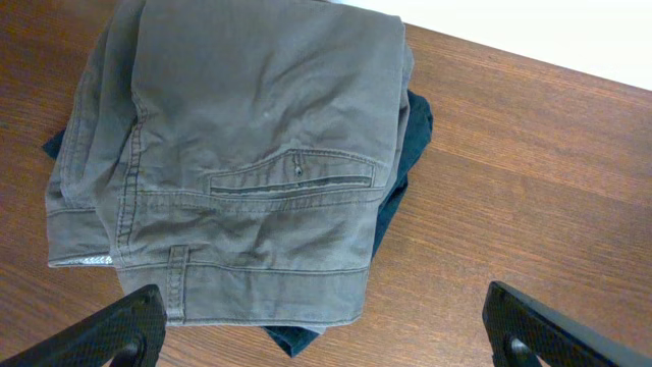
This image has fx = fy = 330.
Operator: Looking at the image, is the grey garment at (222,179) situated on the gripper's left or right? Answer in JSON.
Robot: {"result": "left"}
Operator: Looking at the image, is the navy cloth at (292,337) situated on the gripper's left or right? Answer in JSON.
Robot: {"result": "left"}
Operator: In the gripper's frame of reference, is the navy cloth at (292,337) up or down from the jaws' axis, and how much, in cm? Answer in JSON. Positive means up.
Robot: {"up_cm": -15.9}
